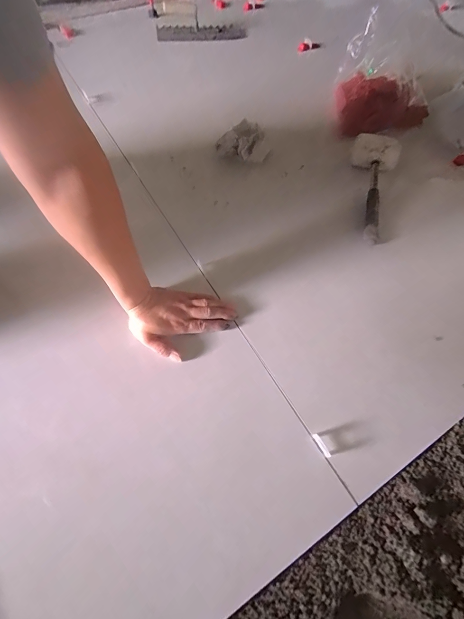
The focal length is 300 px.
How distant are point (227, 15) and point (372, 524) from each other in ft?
5.191

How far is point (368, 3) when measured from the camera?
108.6 cm

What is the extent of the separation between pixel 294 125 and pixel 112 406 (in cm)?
99.8

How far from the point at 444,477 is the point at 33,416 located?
0.859 m

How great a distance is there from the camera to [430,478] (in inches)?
16.93

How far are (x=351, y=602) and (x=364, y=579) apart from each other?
0.039 metres

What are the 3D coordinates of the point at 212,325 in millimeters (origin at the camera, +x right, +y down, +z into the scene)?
(-33, 27, 504)

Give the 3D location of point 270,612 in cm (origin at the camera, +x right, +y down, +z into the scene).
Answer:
(4.6, 36.1, 35.8)

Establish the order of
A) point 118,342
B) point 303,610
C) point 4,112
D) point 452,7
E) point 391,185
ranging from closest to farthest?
point 4,112
point 303,610
point 118,342
point 452,7
point 391,185

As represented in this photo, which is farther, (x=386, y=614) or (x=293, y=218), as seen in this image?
(x=293, y=218)

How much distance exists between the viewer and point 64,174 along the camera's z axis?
29.9 cm

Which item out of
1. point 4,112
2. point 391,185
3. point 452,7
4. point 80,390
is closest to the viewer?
point 4,112

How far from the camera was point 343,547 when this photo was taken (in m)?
0.390

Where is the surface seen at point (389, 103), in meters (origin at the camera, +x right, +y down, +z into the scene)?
(0.361, -0.470, 0.686)

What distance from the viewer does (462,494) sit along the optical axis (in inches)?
16.60

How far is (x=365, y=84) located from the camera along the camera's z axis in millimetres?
755

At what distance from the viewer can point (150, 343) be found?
47.4cm

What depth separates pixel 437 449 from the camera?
45.7cm

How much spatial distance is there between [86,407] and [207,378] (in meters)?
0.330

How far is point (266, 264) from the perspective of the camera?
1.033m

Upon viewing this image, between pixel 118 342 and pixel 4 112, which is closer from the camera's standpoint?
pixel 4 112

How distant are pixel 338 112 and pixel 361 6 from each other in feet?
2.289

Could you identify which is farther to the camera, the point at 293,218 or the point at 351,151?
the point at 293,218
